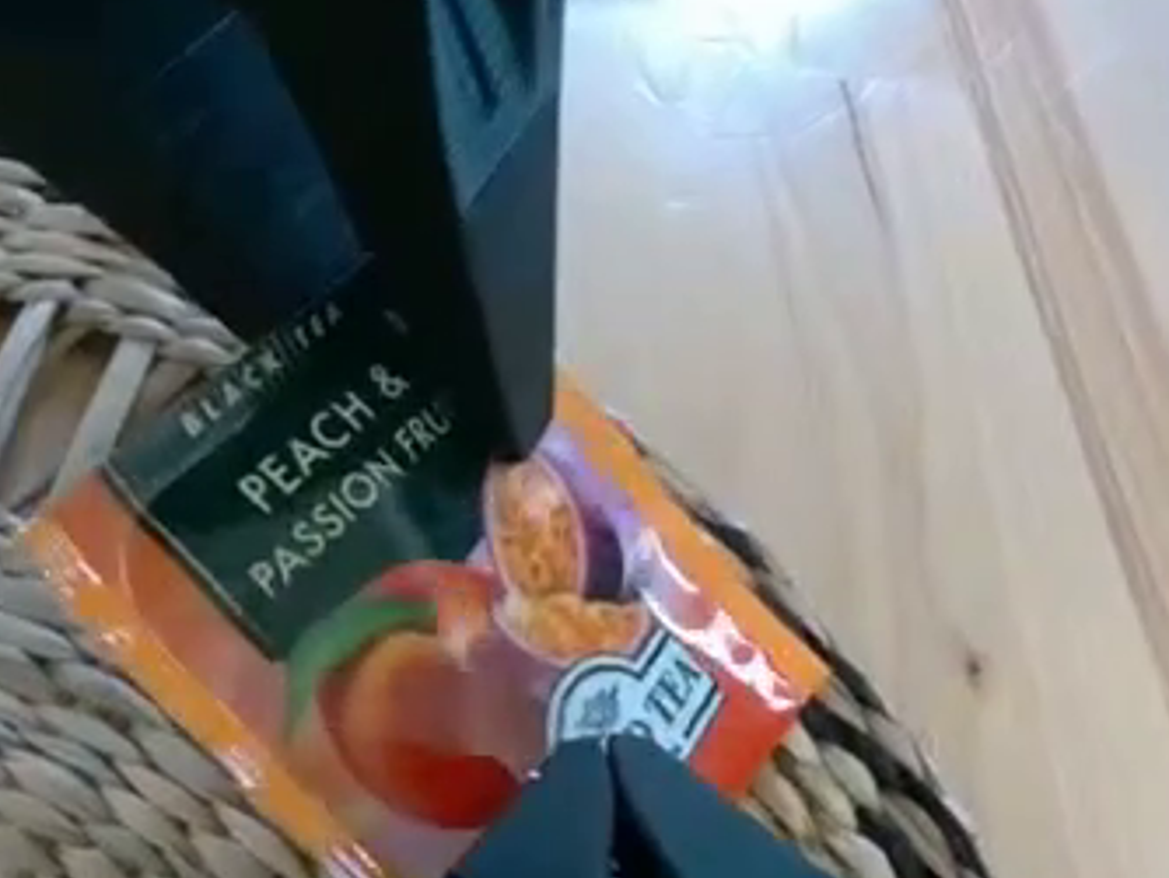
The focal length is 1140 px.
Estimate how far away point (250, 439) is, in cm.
11.8
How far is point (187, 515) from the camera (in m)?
0.12
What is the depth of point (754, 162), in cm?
20.1
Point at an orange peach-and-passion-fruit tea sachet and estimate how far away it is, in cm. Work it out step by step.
Location: (397, 610)
Opposite edges: (242, 778), (630, 444)
Apparent size = sqrt((630 - 242)^2 + (778 - 444)^2) = 512 px
Physical size ≈ 5.7 cm
Distance = focal length * physical size / apparent size = 1140 * 5.7 / 512 = 12.7 cm
